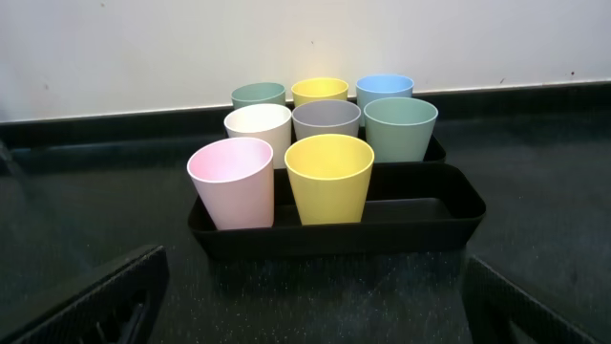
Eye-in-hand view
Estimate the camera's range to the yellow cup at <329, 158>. 0.306m
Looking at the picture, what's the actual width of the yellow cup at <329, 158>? 0.066m
